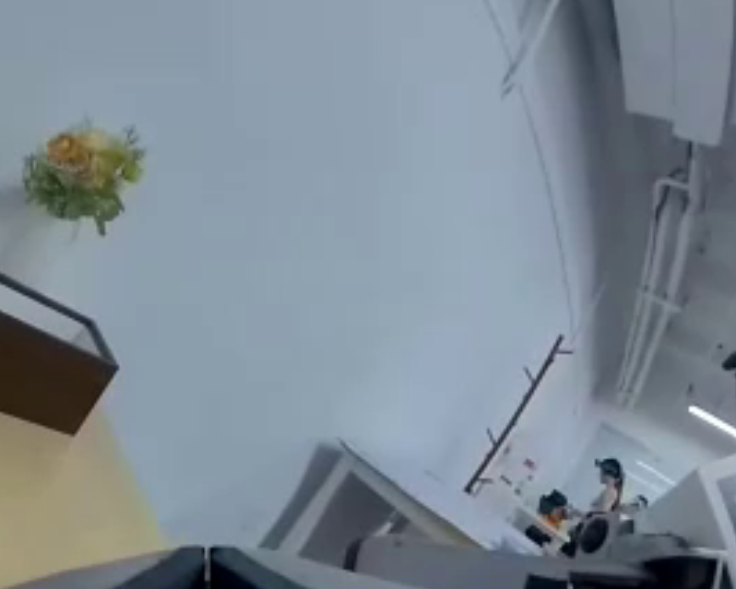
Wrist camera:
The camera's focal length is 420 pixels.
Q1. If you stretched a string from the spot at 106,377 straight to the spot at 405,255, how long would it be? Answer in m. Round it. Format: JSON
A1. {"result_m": 1.01}

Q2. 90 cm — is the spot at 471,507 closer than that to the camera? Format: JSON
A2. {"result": false}

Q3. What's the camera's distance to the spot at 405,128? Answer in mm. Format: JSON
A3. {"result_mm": 1107}

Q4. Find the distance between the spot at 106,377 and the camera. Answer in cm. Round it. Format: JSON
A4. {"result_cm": 35}

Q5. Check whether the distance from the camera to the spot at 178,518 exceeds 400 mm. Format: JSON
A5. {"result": true}

